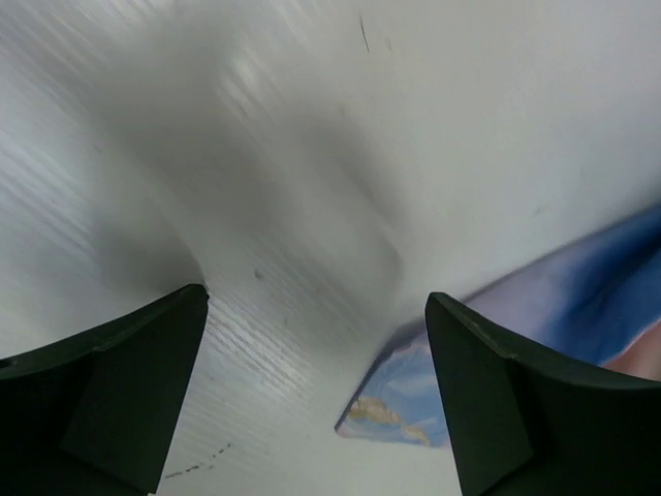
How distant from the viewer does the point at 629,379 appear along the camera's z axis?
0.225ft

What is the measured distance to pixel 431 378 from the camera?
0.217 meters

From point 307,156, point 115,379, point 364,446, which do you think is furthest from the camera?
point 364,446

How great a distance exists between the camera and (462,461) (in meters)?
0.108

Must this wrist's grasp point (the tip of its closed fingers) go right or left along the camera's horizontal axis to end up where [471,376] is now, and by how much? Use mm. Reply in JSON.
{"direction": "right", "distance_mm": 41}

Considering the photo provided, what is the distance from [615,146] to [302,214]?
0.151 metres

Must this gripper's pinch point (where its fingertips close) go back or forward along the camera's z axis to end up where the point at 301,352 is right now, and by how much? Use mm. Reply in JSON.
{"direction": "forward", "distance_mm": 32}

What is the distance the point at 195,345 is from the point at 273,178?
6.5 cm

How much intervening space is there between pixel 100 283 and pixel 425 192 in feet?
0.414

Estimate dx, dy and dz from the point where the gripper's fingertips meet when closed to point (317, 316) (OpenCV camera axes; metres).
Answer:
(0.000, 0.011, 0.026)

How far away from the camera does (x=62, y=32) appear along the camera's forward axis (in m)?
0.108

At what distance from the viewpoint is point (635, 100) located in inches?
7.04

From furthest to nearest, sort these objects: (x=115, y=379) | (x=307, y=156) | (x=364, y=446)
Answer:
(x=364, y=446) → (x=307, y=156) → (x=115, y=379)

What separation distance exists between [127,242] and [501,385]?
0.121 metres

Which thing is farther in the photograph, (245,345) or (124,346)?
(245,345)

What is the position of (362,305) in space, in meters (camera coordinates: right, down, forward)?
(0.014, 0.024, 0.181)

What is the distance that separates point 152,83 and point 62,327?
9.0cm

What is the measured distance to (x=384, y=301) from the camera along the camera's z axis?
7.25 inches

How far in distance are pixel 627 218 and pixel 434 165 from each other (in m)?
0.126

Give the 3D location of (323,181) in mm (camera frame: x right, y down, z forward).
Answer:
(-2, -26, 150)

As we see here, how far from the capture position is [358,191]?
15.6 cm

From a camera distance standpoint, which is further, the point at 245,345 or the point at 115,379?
the point at 245,345

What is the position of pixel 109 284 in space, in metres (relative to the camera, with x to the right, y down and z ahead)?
(-0.077, 0.011, 0.141)

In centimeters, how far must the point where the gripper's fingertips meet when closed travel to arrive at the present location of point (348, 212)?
3.6

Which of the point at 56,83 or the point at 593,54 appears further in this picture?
the point at 593,54

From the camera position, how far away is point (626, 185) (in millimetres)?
200

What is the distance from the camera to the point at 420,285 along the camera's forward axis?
187 millimetres
